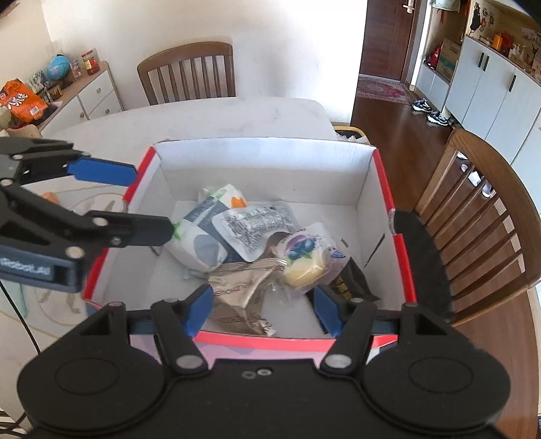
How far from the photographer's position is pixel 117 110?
110.5 cm

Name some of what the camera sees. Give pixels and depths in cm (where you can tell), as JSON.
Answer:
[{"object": "beige foil packet", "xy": [243, 287], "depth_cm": 23.9}, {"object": "blueberry wrapper", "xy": [304, 257], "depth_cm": 26.1}, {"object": "orange snack bag", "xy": [20, 101]}, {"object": "black packet", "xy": [352, 287], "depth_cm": 23.3}, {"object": "silver printed sachet", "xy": [257, 226], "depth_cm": 29.3}, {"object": "white-and-blue bag", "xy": [200, 236], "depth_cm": 26.9}]

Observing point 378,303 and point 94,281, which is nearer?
point 94,281

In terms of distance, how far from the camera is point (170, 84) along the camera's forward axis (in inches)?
39.87

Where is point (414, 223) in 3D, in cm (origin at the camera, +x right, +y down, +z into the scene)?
(47.3, -2.6, 69.8)

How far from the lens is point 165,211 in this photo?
1.096 ft

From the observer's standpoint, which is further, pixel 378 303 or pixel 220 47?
pixel 220 47

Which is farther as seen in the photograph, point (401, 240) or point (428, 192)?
point (428, 192)

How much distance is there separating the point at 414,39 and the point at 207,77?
2439 millimetres

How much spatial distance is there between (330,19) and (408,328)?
122.6cm

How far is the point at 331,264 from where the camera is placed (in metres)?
0.253

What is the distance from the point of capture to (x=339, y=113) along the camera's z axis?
1.218 meters

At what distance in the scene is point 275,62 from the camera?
100.1cm

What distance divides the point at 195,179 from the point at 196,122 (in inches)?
9.45

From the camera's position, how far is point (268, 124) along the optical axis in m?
0.475

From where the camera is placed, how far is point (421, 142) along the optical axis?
1.656 meters

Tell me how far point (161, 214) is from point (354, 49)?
115.2 cm

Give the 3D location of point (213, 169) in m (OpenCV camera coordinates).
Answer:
(-0.067, -0.080, 0.314)
